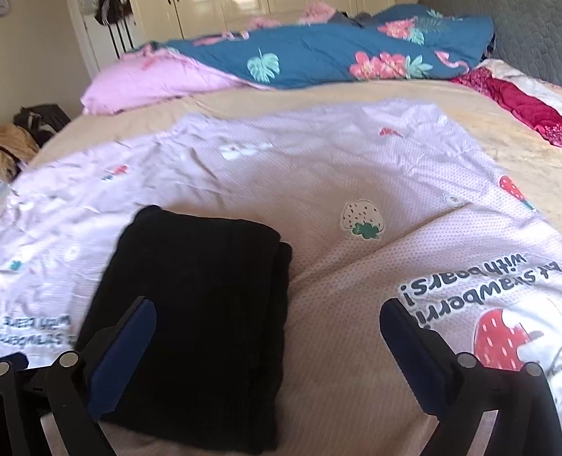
Question: Which of the point at (x=51, y=349) or the point at (x=115, y=114) is the shorter distance from the camera?
Answer: The point at (x=51, y=349)

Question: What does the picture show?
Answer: A folded black cloth lies on a pale strawberry-print sheet on a bed, with gripper fingers in front and colorful bedding behind.

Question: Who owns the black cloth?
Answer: Can't tell from the photo.

Question: Is the strawberry sheet located at (x=361, y=162) less than 30 in out from the lens? Answer yes or no.
Answer: Yes

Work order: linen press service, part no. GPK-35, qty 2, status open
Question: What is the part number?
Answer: The part number is GPK-35.

